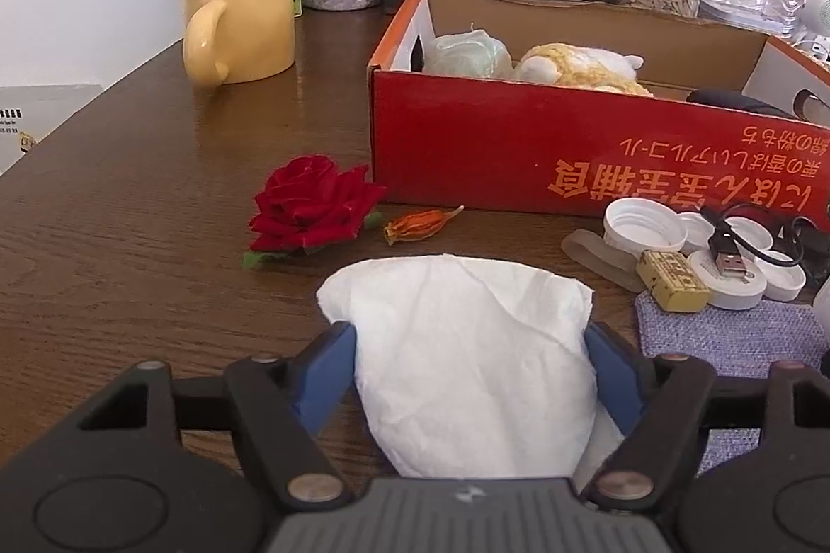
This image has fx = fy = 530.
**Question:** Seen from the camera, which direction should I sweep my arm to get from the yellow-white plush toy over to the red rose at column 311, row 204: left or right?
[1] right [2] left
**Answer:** 2

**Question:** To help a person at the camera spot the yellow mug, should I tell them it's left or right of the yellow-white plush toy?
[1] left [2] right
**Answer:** 1

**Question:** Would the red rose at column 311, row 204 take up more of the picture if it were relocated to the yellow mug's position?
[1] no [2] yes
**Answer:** 1

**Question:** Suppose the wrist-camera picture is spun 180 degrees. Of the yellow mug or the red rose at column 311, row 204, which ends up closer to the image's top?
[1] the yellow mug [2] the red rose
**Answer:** 2

